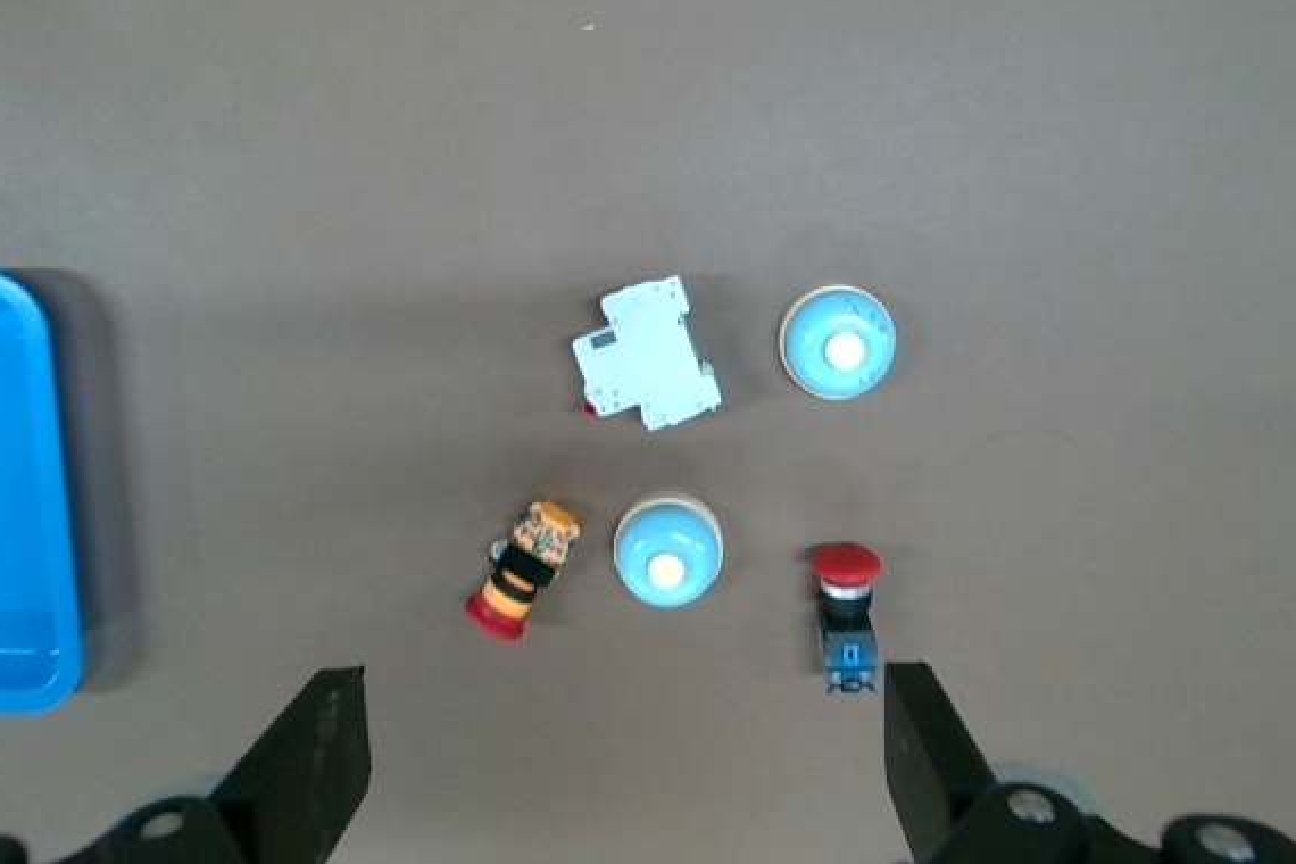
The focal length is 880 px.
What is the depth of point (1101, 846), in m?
0.101
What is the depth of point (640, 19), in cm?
47.8
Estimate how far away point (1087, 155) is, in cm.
48.2
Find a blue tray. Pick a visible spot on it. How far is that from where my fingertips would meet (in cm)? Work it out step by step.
Where the fingertips would meet: at (624, 680), depth ≈ 16.4 cm
Blue tray: at (12, 578), depth ≈ 53.5 cm
Ahead = object depth - fingertip depth = 53.5 - 16.4 = 37.1 cm
Right of the fingertips ≈ -40.1 cm
Down from the fingertips ≈ 7.4 cm
Straight-line distance = sqrt(ahead^2 + right^2 + down^2) = sqrt(37.1^2 + (-40.1)^2 + 7.4^2) = 55.1 cm
